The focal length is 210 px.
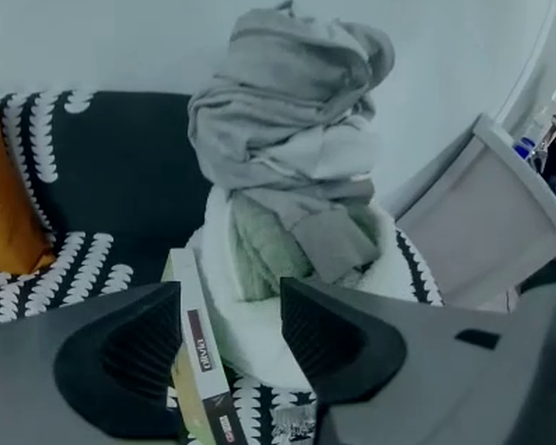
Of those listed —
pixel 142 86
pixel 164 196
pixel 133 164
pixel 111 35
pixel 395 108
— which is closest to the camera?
pixel 111 35

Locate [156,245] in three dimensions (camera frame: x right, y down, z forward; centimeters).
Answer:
(-25.9, 6.0, 41.6)

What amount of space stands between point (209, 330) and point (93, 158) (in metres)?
0.32

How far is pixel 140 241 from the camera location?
1.323 ft

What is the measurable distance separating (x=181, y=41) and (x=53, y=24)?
0.679 feet

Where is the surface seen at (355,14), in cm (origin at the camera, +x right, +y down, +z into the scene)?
(15.1, -32.7, 24.6)

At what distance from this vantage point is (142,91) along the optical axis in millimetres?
234

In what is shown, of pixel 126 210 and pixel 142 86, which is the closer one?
pixel 142 86

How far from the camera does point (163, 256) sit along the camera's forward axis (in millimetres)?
407

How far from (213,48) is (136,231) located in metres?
0.39

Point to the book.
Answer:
[200, 365]

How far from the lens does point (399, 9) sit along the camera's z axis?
0.826ft

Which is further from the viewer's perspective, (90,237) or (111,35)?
(90,237)

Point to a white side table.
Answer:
(507, 212)

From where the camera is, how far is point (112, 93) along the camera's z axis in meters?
0.22

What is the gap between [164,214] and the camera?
0.39m

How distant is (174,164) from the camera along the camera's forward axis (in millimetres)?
323

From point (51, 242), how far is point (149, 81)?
395mm

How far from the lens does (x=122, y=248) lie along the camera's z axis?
37.2 cm
